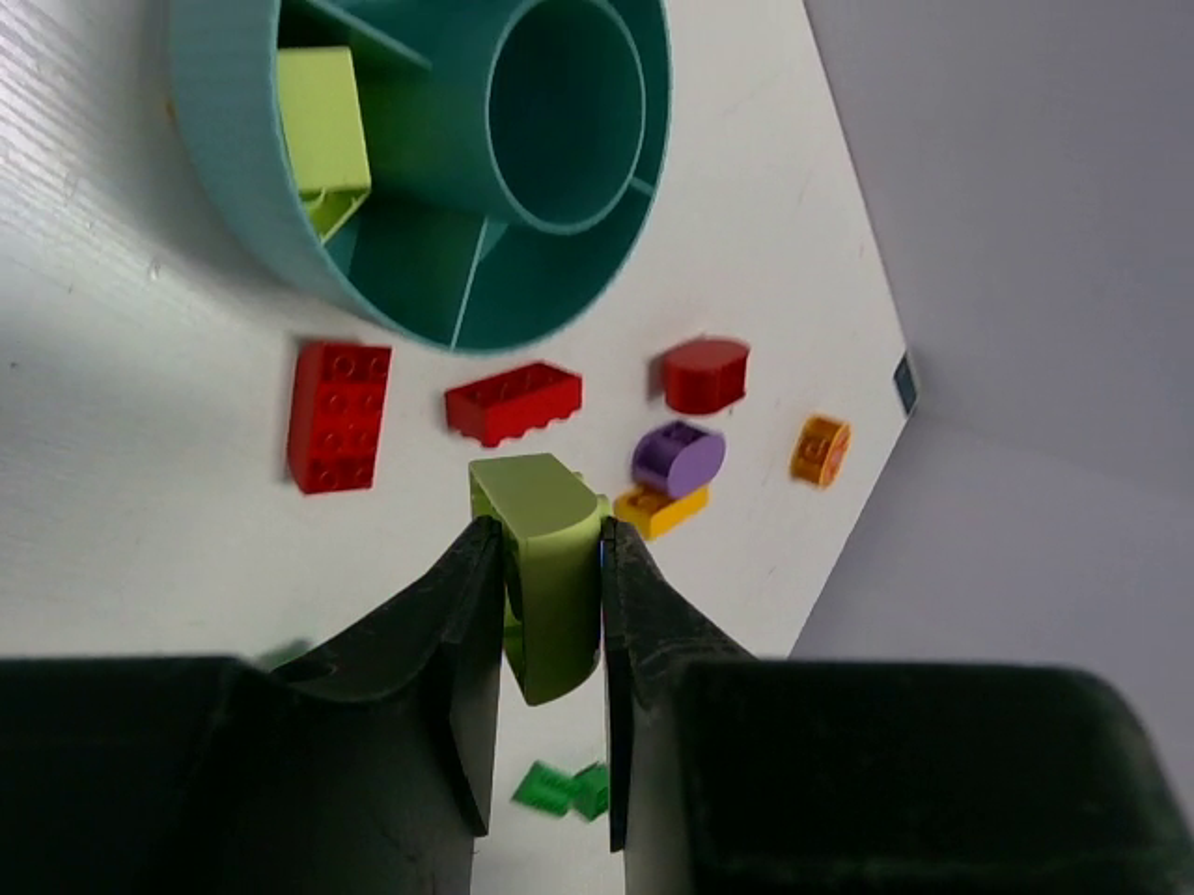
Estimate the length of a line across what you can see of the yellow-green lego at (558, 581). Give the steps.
Physical size ~ 4.7 cm
Edge pixels: (528, 456), (582, 681)
Size in the image = sqrt((582 - 528)**2 + (681 - 456)**2) = 231 px
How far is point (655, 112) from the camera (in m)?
0.260
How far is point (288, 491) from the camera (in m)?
0.311
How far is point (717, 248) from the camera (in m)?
0.476
